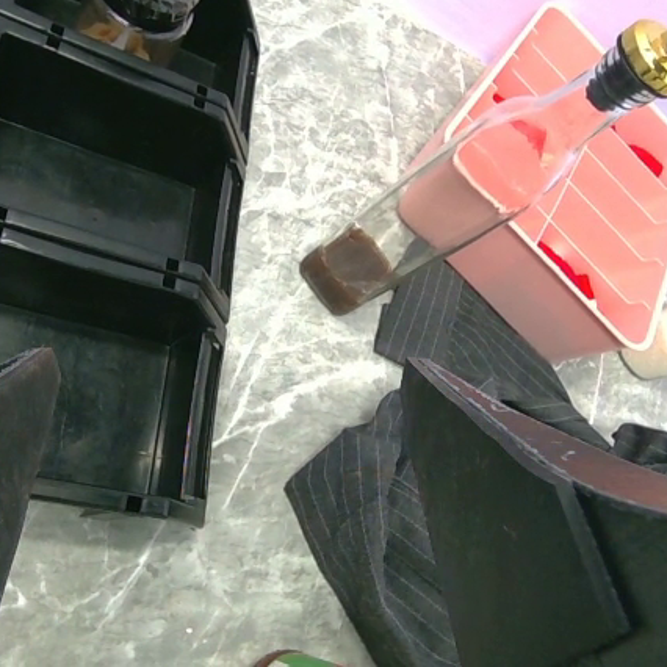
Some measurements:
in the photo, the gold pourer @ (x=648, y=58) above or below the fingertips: above
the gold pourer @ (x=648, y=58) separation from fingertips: 9 inches
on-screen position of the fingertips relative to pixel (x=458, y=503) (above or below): above
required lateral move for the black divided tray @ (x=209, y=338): left
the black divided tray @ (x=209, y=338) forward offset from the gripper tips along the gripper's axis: 5 inches
